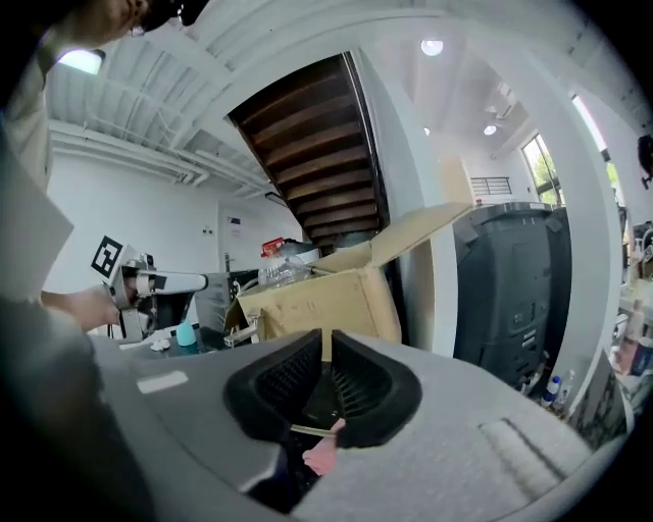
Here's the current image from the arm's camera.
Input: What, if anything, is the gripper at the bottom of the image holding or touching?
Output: A small, soft-looking pink item is at the black gripper's jaws.
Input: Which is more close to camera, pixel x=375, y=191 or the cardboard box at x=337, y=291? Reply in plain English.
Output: The cardboard box at x=337, y=291 is in front.
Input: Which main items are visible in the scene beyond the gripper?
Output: Cardboard box, wooden stairs, large dark grey container, handheld device, bottles
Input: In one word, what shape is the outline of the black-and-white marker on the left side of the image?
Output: Square
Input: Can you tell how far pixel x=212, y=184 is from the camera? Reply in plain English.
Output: Roughly 2.08 m.
